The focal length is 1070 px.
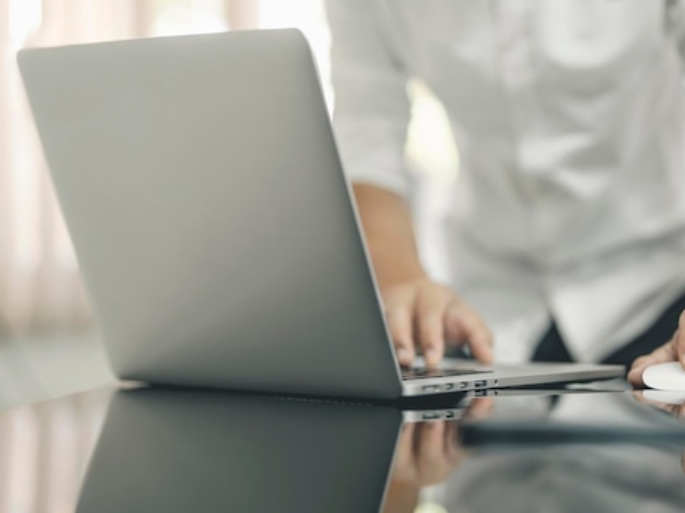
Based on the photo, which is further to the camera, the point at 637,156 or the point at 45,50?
the point at 637,156

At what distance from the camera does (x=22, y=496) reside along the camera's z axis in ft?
1.58

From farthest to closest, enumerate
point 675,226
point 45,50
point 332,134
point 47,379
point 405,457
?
point 47,379, point 675,226, point 45,50, point 332,134, point 405,457

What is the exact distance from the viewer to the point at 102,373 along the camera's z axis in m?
2.60

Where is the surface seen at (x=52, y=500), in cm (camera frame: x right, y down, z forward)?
(-13, 11, 47)

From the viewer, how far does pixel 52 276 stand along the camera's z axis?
8.09 ft

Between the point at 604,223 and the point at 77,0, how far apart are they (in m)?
1.60

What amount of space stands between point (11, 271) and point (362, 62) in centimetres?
116

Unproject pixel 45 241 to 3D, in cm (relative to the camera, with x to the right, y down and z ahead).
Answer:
(-68, -4, 247)

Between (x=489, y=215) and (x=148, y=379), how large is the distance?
24.8 inches

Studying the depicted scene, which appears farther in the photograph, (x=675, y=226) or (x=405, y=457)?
(x=675, y=226)

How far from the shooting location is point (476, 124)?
4.68ft

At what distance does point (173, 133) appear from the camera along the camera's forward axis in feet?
2.54

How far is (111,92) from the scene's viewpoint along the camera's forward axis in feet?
2.63

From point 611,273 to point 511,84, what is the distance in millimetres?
282

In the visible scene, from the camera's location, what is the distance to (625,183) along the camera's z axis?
1388 millimetres

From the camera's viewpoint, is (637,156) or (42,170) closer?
(637,156)

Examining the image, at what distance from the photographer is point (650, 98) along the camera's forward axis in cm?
140

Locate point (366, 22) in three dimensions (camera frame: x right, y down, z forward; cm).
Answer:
(4, -34, 155)

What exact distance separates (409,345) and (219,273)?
24cm

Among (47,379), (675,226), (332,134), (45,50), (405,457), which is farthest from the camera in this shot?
(47,379)

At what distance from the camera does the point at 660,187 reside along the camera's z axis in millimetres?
1398

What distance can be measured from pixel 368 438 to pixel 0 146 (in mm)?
1986
